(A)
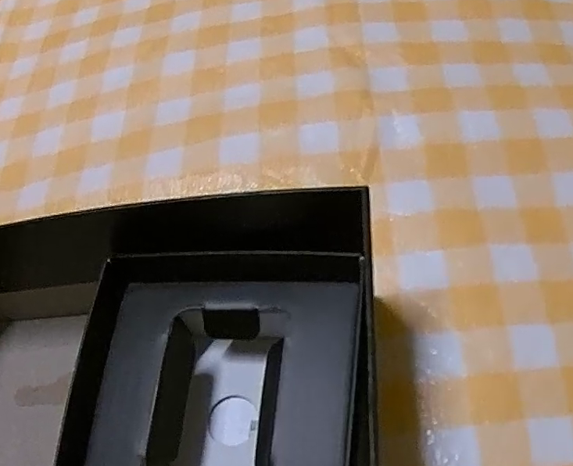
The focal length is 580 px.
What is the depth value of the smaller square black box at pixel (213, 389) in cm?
20.2 cm
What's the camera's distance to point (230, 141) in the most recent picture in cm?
28.9 cm
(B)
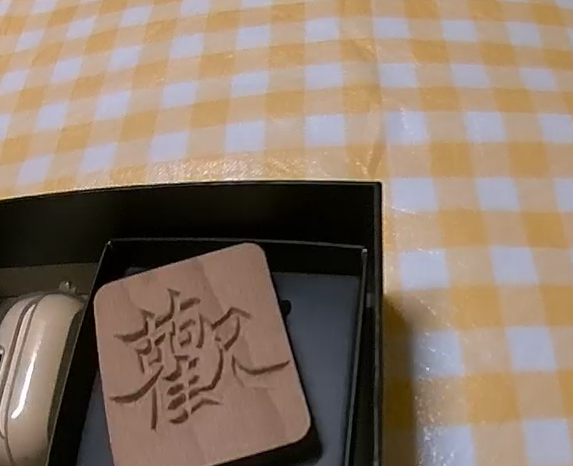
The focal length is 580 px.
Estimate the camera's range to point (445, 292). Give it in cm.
23.0 cm
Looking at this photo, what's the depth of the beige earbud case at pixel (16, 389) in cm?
18.5 cm
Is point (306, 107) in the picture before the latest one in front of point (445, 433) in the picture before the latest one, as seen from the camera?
nope
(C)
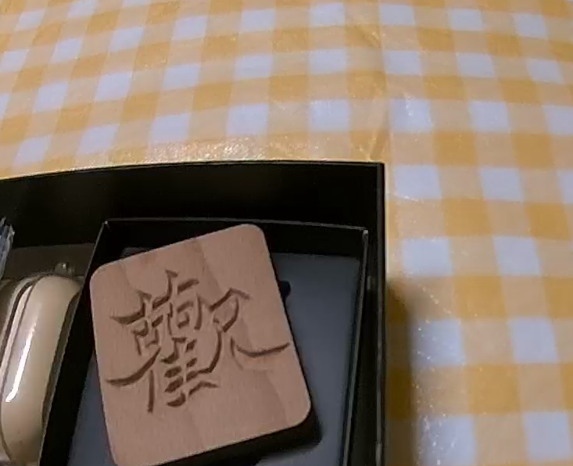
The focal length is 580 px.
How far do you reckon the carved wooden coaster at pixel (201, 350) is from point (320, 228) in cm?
5.6 cm
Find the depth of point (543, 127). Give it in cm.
26.5 cm
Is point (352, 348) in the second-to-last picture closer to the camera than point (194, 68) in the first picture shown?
yep
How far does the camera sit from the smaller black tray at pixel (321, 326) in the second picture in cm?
19.0 cm
